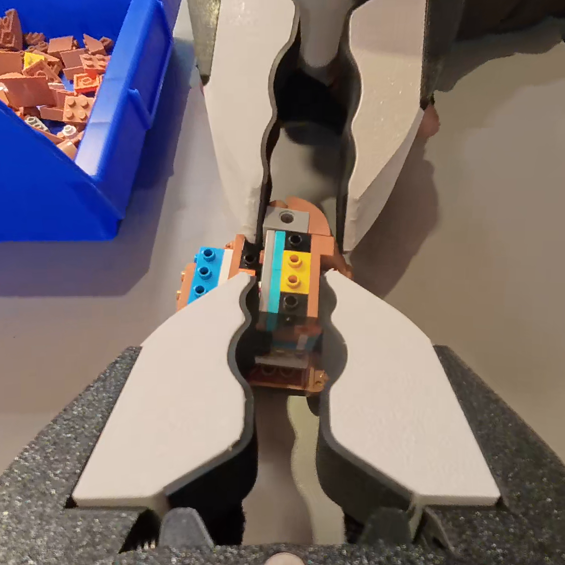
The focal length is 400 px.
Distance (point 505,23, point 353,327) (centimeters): 28.1
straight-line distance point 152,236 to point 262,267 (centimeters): 9.7
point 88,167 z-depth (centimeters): 17.6
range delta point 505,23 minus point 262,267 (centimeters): 12.4
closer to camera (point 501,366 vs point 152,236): point 501,366
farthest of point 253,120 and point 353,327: point 253,120
